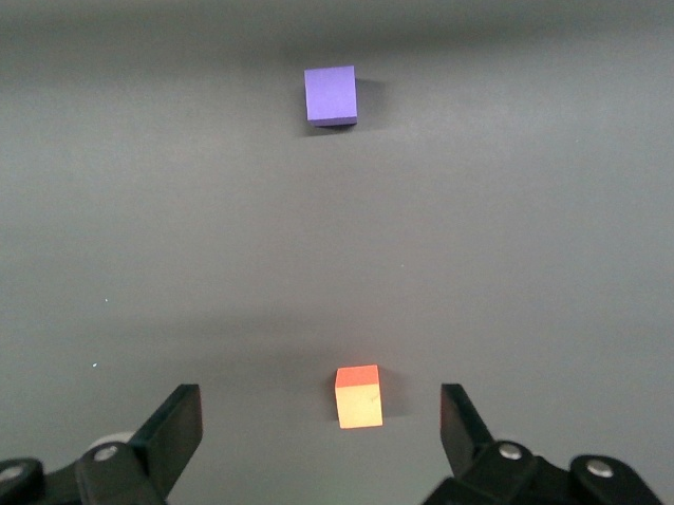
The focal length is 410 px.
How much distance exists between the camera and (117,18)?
1.835ft

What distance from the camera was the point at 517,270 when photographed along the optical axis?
581 millimetres

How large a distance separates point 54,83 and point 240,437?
0.597m

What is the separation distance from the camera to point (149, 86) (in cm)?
57.2

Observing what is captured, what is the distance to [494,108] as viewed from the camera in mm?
547

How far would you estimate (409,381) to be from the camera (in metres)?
0.620

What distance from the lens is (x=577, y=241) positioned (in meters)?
0.569

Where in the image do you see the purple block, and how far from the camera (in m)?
[332, 94], 0.506 m

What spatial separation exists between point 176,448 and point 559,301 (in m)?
0.586

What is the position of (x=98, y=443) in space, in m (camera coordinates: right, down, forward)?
(-0.394, 0.316, 0.672)

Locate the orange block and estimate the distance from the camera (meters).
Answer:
(358,396), 0.568 meters

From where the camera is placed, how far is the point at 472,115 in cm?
55.0

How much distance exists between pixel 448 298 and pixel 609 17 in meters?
0.421

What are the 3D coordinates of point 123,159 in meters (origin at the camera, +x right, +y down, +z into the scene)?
(-0.310, -0.136, 0.591)

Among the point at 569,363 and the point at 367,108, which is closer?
the point at 367,108

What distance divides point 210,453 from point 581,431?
0.584m

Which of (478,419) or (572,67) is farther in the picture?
(572,67)

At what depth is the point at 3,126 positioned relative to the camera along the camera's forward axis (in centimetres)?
59.4

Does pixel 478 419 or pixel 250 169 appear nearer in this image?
pixel 478 419
